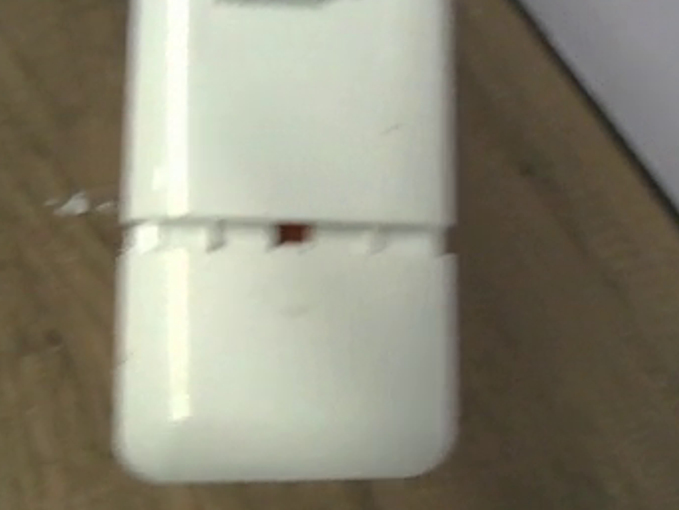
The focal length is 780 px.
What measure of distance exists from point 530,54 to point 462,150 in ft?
0.450

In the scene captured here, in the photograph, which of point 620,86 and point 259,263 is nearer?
point 259,263

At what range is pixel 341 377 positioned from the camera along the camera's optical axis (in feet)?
0.399

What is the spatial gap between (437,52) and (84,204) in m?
0.275

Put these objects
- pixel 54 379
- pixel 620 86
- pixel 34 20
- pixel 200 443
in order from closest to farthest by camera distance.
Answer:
pixel 200 443 < pixel 54 379 < pixel 34 20 < pixel 620 86

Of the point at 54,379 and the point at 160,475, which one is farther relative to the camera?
the point at 54,379

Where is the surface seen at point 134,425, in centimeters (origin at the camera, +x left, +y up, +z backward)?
(3.1, -2.6, -11.8)

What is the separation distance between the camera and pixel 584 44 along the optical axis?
0.608 metres

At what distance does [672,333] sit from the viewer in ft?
1.521

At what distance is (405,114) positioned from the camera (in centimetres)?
12.8

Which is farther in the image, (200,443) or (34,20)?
(34,20)

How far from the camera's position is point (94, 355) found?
1.085ft

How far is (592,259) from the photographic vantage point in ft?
1.558

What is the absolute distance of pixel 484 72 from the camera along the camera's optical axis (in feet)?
1.785

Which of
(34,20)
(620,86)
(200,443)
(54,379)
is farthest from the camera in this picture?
(620,86)

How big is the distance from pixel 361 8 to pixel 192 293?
54 mm

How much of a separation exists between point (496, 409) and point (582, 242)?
14.5 cm

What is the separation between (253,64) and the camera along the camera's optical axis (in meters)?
0.124

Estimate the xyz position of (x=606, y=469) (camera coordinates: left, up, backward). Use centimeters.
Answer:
(-13.4, -10.8, -39.2)

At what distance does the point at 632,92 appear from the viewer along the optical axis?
1.905ft

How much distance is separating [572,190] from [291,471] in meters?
0.423

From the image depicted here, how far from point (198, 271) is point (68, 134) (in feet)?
0.982

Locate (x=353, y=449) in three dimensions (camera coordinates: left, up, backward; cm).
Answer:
(-0.2, -3.0, -12.2)
